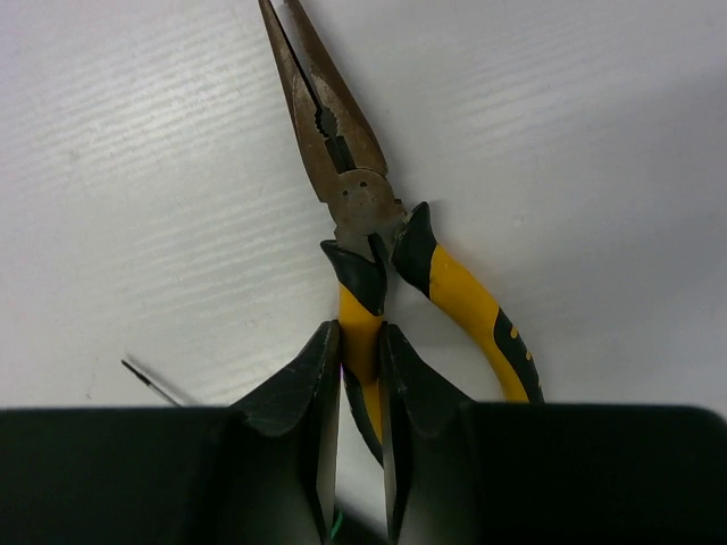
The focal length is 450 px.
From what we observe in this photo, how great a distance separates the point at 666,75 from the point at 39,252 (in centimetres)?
20.3

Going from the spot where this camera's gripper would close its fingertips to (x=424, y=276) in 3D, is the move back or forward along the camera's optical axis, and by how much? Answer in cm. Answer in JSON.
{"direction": "back", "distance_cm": 2.2}

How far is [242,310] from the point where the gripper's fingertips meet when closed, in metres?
0.04

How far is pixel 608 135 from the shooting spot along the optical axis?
0.413 feet

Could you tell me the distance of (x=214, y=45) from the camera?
0.424 feet

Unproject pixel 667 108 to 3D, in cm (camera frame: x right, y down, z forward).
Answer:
(8.5, -4.5, 12.2)

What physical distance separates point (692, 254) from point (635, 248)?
0.055 feet

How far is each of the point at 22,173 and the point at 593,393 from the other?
204 millimetres

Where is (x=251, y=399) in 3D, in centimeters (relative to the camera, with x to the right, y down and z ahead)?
(-2.0, 2.4, 8.4)

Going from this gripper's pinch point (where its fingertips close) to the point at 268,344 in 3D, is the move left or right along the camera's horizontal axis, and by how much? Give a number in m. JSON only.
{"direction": "left", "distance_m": 0.032}

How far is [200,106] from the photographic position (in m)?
0.13

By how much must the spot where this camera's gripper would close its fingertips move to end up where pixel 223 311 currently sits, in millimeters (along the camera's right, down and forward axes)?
(-47, -7, 4)

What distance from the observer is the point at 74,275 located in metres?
0.15

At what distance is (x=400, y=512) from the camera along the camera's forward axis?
6.5 centimetres

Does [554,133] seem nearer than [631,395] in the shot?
Yes

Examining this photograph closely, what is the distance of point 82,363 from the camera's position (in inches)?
6.51

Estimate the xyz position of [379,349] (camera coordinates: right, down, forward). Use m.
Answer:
(0.006, 0.022, 0.127)

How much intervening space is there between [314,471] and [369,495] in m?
0.11

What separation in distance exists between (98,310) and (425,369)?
4.84 inches

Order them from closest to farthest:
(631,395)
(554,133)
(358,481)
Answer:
(554,133), (631,395), (358,481)

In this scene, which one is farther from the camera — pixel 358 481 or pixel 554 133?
pixel 358 481

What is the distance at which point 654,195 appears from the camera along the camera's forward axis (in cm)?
12.9

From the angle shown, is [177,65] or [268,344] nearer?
[177,65]

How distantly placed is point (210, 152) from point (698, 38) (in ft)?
0.46

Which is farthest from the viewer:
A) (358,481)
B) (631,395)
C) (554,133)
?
(358,481)

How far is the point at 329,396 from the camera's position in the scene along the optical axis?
0.10 metres

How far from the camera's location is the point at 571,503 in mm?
30
